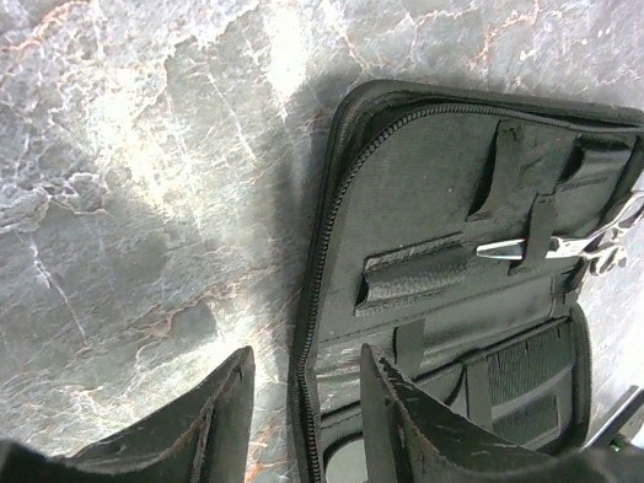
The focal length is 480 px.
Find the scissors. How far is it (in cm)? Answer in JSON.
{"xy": [608, 255], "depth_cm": 29.4}
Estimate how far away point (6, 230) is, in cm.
10.8
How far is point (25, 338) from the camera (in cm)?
12.0
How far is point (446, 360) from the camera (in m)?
0.236
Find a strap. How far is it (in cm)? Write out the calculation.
Location: (508, 148)
Endpoints: (486, 217), (517, 121)
Size in the image = √((517 − 486)² + (217 − 121)²) = 101 px
Real size ≈ 3.9 cm
Depth = focal length × real size ÷ size in the image = 480 × 3.9 ÷ 101 = 18.5 cm
